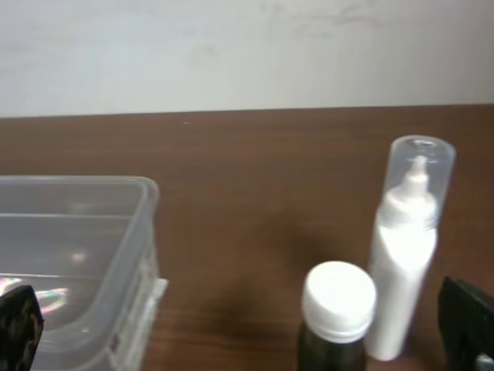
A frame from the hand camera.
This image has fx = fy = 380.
In comparison with the dark bottle at (340, 290), is the spray bottle at (421, 157) positioned left or right in the photo?
Answer: Right
Would the fingertips end up beyond the dark bottle at (340, 290) if the gripper moved forward exactly 0.12 metres?
Answer: Yes
Should the dark bottle at (340, 290) go down or up in the frame in order to reach the spray bottle at (421, 157)?
Answer: Up
